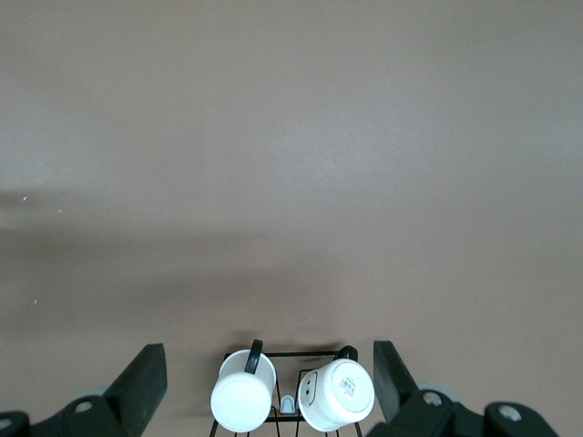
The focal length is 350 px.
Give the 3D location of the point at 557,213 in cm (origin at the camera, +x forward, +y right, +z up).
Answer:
(63.1, 47.7, 1.2)

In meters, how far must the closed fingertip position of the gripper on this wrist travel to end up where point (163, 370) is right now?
0.047

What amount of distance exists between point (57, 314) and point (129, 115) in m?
0.384

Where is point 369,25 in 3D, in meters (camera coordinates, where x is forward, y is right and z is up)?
(0.592, 0.128, 0.330)

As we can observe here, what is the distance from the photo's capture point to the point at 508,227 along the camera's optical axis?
632 millimetres

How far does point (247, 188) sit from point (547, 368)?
25.88 inches

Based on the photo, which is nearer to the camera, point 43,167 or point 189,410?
point 43,167

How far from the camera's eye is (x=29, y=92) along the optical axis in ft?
1.949

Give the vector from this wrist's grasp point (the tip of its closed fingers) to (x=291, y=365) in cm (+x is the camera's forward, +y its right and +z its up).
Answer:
(48.9, 0.7, -21.1)

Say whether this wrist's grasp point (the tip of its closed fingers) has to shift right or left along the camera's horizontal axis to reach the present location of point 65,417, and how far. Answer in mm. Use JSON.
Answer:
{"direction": "left", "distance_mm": 54}

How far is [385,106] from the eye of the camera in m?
0.607

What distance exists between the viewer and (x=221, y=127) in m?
0.606

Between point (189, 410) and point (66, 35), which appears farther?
point (189, 410)

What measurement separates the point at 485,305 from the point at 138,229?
2.119ft

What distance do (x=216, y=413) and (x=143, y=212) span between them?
35.0 centimetres

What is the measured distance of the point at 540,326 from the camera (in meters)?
0.653

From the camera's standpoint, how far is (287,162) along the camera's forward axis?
614 millimetres

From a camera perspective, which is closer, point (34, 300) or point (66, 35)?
point (66, 35)

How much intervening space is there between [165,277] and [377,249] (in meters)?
0.384

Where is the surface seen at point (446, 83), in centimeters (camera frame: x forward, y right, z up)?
(60.4, 26.4, 23.6)

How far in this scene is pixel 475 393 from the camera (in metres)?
0.666

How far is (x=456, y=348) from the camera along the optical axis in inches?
25.80

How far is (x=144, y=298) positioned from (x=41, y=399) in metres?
0.275

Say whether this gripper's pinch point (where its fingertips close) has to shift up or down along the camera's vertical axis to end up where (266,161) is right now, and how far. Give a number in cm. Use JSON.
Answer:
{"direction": "up", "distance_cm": 16.1}

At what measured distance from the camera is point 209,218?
0.623m
